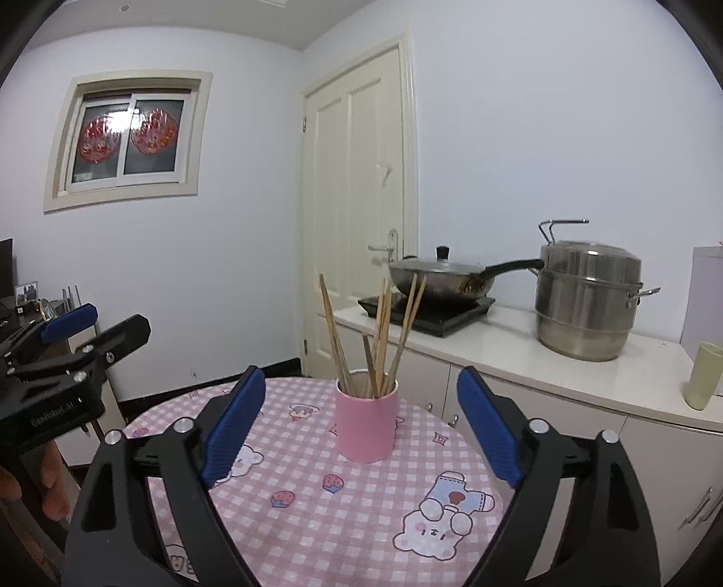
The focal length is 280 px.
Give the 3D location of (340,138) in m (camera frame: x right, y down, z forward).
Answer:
(-0.110, -0.866, 1.385)

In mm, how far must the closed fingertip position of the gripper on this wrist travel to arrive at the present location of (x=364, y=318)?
635

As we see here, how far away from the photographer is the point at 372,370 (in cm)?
36.9

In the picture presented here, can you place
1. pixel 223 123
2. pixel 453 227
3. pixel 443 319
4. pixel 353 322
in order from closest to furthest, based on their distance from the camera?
pixel 443 319 → pixel 353 322 → pixel 453 227 → pixel 223 123

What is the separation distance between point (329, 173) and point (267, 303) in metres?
0.910

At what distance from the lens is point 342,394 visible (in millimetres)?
313

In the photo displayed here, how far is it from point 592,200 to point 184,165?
1.978 metres

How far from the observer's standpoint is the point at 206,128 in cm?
128.9

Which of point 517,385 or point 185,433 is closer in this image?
point 185,433

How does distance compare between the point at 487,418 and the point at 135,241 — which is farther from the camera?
the point at 135,241

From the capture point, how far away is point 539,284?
1.830ft

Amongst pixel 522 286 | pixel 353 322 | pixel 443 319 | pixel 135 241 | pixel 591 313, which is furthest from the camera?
pixel 135 241

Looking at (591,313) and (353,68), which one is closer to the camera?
(591,313)

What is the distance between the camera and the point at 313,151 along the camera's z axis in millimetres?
1574

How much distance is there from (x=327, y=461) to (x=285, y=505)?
0.094 metres

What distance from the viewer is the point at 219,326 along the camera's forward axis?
1.578 meters

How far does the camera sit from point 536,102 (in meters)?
0.644

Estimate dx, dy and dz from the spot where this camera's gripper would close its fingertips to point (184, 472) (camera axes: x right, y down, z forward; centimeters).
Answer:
(-4.7, 1.0, -7.8)

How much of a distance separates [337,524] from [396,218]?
1141mm

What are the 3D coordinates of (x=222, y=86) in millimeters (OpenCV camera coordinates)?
(-888, -1342, 1265)

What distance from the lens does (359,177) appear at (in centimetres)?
132.1

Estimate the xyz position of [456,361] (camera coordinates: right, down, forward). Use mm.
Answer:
(188, 131, 514)

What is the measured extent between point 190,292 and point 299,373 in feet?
3.227

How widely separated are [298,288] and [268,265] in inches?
10.43

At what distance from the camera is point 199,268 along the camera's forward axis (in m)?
1.448

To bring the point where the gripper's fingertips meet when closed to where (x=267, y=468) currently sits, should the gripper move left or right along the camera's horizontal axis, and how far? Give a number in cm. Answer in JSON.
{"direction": "left", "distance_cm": 12.3}

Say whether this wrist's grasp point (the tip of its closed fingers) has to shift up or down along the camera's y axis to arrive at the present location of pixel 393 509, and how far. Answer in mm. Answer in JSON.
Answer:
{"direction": "down", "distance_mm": 204}
